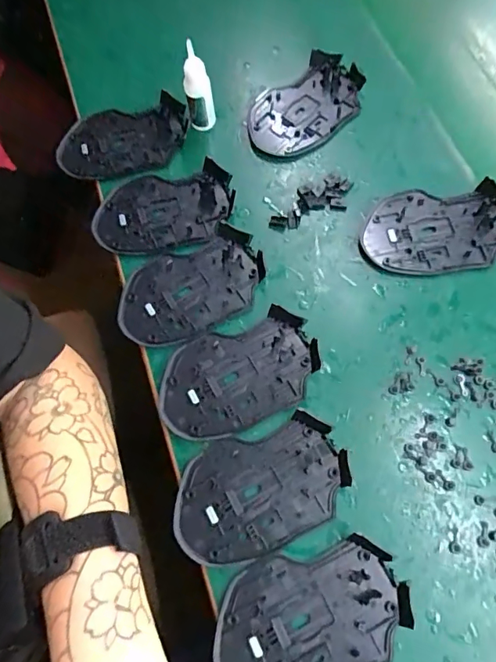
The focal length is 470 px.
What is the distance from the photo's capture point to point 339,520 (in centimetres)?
29.7

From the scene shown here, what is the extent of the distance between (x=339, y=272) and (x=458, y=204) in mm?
111

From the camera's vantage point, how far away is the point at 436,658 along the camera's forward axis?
0.881ft

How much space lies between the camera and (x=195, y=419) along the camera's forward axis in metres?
0.323

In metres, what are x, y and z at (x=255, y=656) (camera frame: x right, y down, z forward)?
(0.004, 0.189, 0.270)

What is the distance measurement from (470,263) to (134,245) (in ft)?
0.872

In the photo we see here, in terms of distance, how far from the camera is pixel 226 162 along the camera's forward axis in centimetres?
40.9

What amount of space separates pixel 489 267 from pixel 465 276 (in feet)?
0.063

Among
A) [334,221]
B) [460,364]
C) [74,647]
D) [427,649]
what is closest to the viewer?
[74,647]

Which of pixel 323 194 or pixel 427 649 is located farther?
pixel 323 194

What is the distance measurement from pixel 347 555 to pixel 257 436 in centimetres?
9.2

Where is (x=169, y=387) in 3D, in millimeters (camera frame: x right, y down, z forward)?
(-56, 41, 334)

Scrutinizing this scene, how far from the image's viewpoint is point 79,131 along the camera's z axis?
1.385ft

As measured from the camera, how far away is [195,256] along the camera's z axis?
37.2cm

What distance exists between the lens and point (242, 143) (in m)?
0.420

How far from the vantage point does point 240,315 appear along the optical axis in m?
0.351

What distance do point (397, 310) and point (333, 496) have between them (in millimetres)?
143

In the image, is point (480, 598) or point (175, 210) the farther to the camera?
point (175, 210)

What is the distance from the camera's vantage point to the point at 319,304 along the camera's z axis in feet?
1.164

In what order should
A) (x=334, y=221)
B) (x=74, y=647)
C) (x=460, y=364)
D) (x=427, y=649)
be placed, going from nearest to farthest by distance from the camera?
(x=74, y=647)
(x=427, y=649)
(x=460, y=364)
(x=334, y=221)

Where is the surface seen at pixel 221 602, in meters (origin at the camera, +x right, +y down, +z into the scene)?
(-0.016, 0.165, 0.284)

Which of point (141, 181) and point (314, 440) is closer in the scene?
point (314, 440)

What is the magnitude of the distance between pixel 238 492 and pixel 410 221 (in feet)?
0.806
